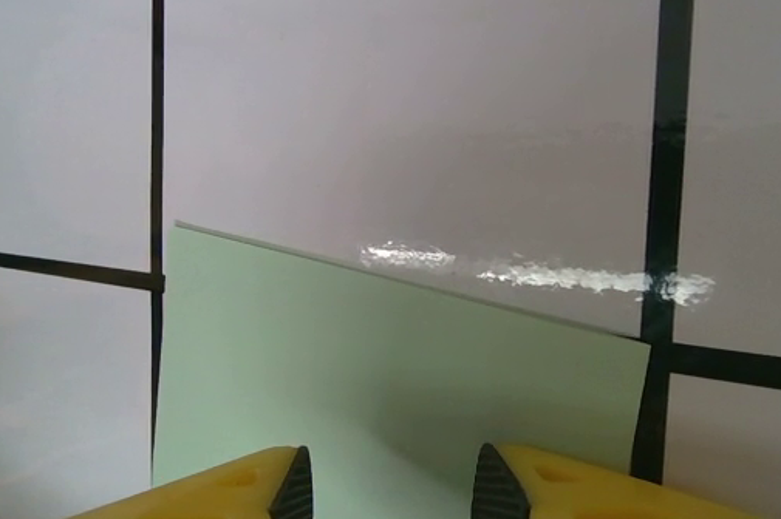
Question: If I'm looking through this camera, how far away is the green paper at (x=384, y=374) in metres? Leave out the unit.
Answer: 0.102

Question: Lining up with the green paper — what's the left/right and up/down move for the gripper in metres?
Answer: 0.002 to the left / 0.008 up

